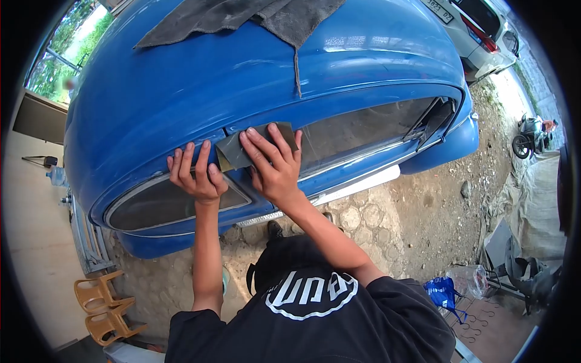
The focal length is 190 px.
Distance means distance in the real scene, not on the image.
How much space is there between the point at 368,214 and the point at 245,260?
1.092 meters

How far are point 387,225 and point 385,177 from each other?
0.445 metres

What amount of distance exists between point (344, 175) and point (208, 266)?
0.513 m

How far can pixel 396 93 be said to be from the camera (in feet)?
0.878

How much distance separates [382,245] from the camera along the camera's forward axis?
55.77 inches

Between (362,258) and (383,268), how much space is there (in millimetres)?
1372

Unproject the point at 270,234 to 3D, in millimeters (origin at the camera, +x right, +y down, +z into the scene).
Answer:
(-142, 357, 1430)

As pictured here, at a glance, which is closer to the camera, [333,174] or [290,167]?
[290,167]

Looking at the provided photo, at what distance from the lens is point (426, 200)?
1.467 meters

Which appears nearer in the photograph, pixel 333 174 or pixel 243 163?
pixel 243 163

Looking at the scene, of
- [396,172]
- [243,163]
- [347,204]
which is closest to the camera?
[243,163]

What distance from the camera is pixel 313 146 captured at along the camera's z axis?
1.744m

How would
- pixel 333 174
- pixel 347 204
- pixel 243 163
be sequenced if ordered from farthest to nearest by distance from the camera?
pixel 347 204, pixel 333 174, pixel 243 163

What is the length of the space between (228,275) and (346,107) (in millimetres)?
1561

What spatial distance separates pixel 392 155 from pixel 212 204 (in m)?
0.653

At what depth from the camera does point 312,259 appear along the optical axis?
45.1 cm

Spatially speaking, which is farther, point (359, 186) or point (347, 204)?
point (347, 204)

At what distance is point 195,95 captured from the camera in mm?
201

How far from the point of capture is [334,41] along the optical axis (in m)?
0.198

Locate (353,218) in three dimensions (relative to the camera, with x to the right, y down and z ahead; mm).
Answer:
(521, 242, 1434)

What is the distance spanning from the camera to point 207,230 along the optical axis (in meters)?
0.342

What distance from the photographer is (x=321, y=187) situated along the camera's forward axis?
640 millimetres

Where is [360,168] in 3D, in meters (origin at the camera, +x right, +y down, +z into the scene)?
(0.257, -0.074, 0.636)
